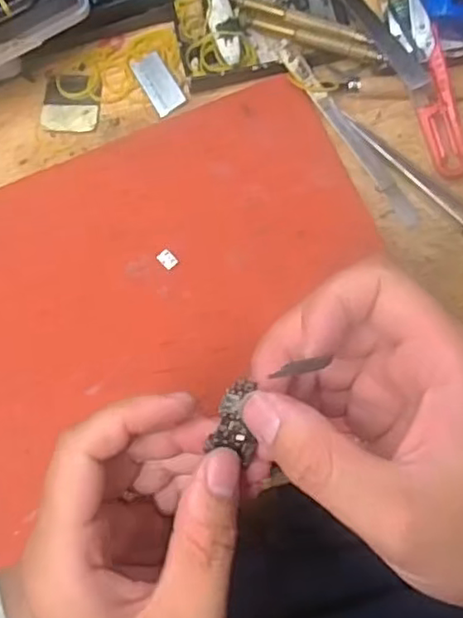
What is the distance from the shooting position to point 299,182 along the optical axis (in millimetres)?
360

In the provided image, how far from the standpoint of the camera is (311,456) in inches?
8.48

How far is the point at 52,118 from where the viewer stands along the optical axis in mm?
381

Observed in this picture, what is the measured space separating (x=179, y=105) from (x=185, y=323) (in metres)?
0.136

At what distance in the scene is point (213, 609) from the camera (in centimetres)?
22.1

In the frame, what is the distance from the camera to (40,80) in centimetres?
38.7

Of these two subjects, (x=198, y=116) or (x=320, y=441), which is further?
(x=198, y=116)

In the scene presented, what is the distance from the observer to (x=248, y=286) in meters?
0.350

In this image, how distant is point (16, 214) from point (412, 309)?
241mm

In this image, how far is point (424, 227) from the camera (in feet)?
1.186

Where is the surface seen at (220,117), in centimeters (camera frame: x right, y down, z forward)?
(-0.7, -11.4, 37.6)

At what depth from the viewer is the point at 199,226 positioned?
1.182ft

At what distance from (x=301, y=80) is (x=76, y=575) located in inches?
11.15

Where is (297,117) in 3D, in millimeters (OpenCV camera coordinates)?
(37, -109, 366)

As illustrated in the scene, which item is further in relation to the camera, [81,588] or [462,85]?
[462,85]

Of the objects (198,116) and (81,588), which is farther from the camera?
(198,116)

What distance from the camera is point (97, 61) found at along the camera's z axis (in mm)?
389

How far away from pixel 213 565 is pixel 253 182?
214 mm

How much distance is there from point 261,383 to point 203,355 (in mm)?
109

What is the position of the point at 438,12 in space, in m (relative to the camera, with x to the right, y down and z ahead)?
(0.112, -0.162, 0.356)

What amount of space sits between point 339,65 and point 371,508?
26.8cm
